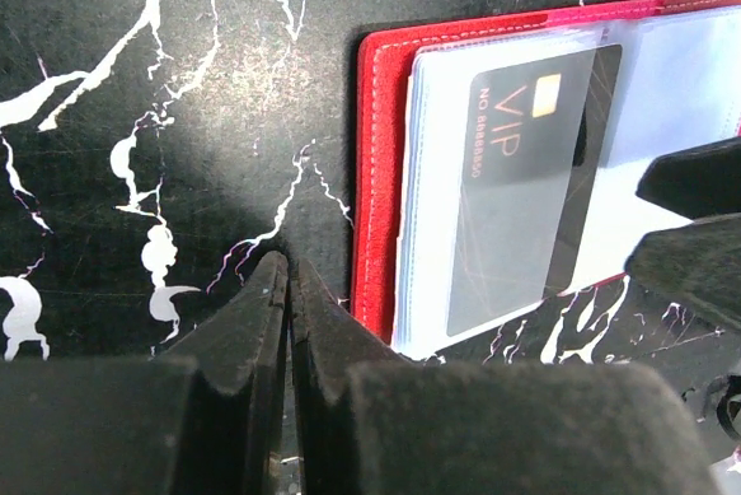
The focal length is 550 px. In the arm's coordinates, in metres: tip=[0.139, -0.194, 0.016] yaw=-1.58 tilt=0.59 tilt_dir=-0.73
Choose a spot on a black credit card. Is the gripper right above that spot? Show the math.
Black credit card: at (539, 101)
Going straight down, the gripper lands at: (282, 259)
Gap right in the picture: about 0.069 m
Gap up in the picture: about 0.042 m
Picture right, in the arm's axes = (cos(yaw), sin(yaw)) = (cos(-1.58), sin(-1.58)) = (-0.009, -1.000)
Picture up, in the arm's axes = (-sin(yaw), cos(yaw)) = (1.000, -0.009)
Move = gap right * picture right + gap up * picture up = 0.069 * (-0.009, -1.000) + 0.042 * (1.000, -0.009) = (0.041, -0.069) m
New position = tip + move = (0.139, -0.194) + (0.041, -0.069) = (0.180, -0.263) m
Length of the move = sqrt(0.041^2 + (-0.069)^2) = 0.080 m
Lined up (within 0.02 m)? 0.080 >= 0.02, so no
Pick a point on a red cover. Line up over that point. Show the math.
Red cover: at (389, 47)
Going straight down, the gripper lands at: (282, 259)
Gap right in the picture: about 0.024 m
Gap up in the picture: about 0.056 m
Picture right, in the arm's axes = (cos(yaw), sin(yaw)) = (cos(-1.58), sin(-1.58)) = (-0.009, -1.000)
Picture up, in the arm's axes = (-sin(yaw), cos(yaw)) = (1.000, -0.009)
Move = gap right * picture right + gap up * picture up = 0.024 * (-0.009, -1.000) + 0.056 * (1.000, -0.009) = (0.056, -0.025) m
New position = tip + move = (0.139, -0.194) + (0.056, -0.025) = (0.195, -0.219) m
Length of the move = sqrt(0.056^2 + (-0.025)^2) = 0.061 m
Lined up before the move (within 0.02 m)? 0.061 >= 0.02, so no
